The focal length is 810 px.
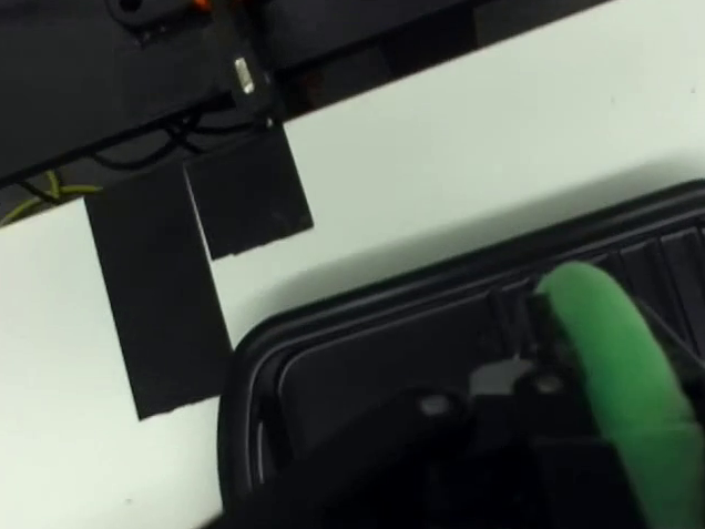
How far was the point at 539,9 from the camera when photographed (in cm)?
40.7

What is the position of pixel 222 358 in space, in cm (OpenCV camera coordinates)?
(-5.7, 4.2, 37.3)

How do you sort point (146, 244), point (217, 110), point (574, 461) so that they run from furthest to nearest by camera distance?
point (217, 110), point (146, 244), point (574, 461)

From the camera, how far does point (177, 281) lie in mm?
381

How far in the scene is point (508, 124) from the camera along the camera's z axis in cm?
35.5

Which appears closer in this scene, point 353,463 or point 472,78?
point 353,463

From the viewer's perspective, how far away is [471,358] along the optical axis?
347mm

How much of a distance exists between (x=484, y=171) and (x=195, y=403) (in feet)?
0.542

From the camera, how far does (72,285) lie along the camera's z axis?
391mm

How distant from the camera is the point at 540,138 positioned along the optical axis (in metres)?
0.351

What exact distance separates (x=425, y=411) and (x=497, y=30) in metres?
0.335

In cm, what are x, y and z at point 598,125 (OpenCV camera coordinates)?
(10.8, -6.1, 34.6)

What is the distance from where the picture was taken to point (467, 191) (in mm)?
356

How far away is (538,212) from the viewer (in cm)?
34.9

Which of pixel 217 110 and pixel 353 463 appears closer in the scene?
pixel 353 463

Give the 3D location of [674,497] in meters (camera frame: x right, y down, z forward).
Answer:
(0.046, 0.033, 0.112)

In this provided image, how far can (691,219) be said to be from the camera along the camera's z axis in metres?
0.316

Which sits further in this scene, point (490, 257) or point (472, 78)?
point (472, 78)

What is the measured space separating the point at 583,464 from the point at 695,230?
257 millimetres

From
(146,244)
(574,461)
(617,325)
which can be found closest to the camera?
(574,461)

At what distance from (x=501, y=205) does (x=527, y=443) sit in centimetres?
25.5

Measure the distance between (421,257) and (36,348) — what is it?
0.183 metres

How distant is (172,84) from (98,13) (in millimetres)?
55
